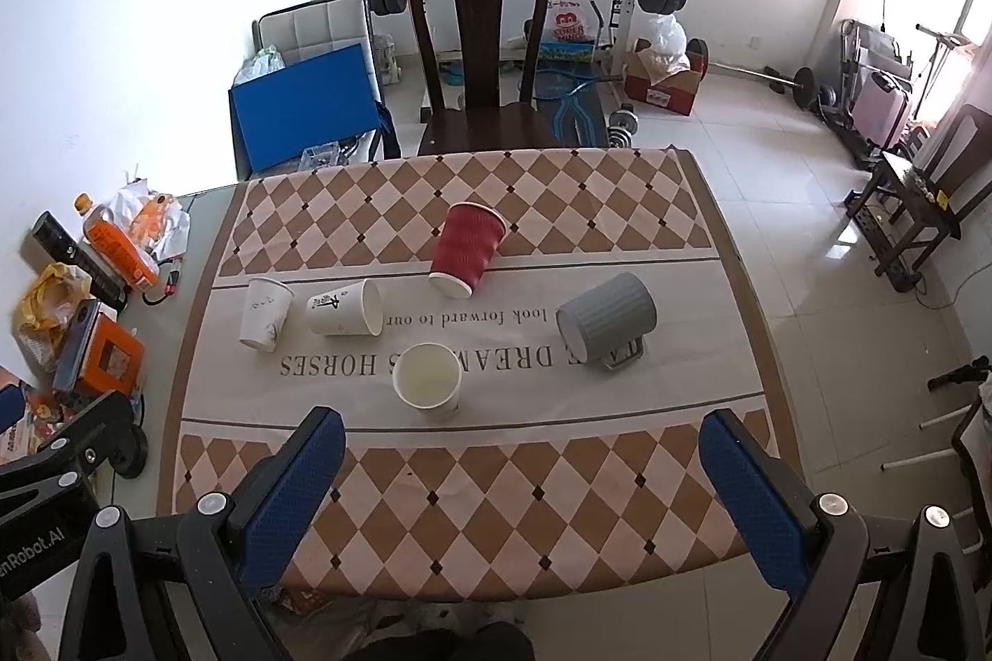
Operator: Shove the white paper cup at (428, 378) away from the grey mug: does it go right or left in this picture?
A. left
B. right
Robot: A. left
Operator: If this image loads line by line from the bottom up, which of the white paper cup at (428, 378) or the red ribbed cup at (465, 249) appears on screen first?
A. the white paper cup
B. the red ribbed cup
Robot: A. the white paper cup
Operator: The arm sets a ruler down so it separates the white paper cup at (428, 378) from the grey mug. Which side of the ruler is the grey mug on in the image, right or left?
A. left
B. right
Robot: B. right
